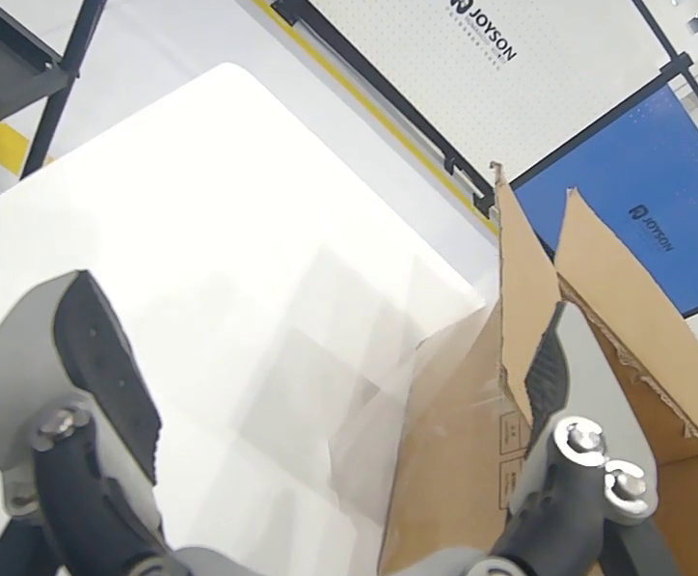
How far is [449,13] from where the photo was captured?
2081mm

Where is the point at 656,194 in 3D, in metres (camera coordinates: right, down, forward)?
(1.630, -0.497, 2.468)

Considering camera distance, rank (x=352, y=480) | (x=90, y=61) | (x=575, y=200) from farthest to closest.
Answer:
(x=90, y=61), (x=575, y=200), (x=352, y=480)

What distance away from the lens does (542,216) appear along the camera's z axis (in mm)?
2689

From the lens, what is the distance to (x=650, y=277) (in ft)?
1.747

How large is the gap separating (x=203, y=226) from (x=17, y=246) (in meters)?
0.140

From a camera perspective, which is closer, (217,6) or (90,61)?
(90,61)

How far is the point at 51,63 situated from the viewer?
58.9cm

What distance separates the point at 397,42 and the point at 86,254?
226.1 cm

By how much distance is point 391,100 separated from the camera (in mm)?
2380

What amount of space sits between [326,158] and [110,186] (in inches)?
11.23

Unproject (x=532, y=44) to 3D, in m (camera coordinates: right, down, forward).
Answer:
(0.844, -1.119, 2.118)

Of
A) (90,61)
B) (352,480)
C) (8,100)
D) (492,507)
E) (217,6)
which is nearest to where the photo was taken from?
(492,507)

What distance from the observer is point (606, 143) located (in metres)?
2.348

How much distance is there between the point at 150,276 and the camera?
320 mm

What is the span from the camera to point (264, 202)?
1.450 feet

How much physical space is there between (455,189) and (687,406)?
2.162m

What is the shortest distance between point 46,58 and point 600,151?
2503 millimetres

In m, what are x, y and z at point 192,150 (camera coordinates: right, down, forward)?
(-0.141, -0.125, 0.408)

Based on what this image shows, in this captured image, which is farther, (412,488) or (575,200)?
(575,200)

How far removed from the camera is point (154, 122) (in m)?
0.391

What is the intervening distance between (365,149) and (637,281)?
1673 millimetres

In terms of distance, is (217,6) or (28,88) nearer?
(28,88)
